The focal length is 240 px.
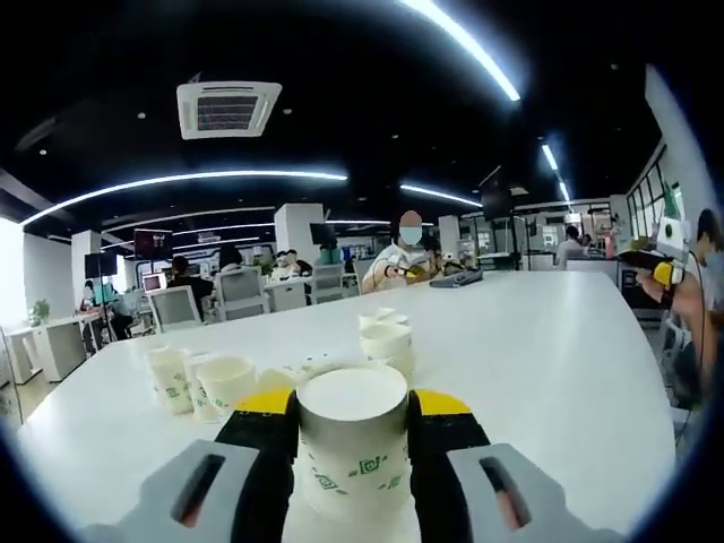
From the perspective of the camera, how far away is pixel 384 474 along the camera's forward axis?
8.9 cm

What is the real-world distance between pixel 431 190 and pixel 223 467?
5730 mm

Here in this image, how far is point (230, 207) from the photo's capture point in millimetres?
4736

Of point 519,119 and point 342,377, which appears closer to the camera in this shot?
point 342,377

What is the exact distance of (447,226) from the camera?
541.6 cm

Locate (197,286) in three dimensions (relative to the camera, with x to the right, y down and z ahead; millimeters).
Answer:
(-1381, 19, 1718)

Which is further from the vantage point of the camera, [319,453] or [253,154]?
[253,154]

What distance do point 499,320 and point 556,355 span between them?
243 mm

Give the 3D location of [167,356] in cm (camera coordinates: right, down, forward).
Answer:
(-28.3, 10.7, 25.9)

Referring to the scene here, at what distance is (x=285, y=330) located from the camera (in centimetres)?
67.4

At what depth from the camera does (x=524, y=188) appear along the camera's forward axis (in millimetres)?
4334

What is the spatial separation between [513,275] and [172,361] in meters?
1.583

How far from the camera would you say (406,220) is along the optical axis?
1.444 metres

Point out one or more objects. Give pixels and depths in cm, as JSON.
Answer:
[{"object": "seated person", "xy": [403, 260], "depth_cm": 148.3}, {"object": "white table", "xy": [544, 363], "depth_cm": 28.2}]

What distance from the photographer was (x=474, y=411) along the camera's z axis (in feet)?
0.755

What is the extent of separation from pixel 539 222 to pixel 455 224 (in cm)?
206.8

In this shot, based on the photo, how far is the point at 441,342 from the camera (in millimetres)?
464
